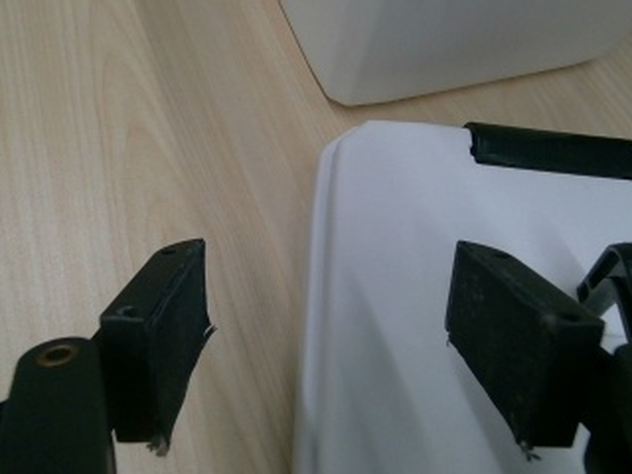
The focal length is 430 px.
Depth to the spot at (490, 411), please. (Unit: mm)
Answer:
126 millimeters
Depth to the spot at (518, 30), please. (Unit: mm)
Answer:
179 millimeters
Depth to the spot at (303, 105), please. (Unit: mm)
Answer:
197 millimeters
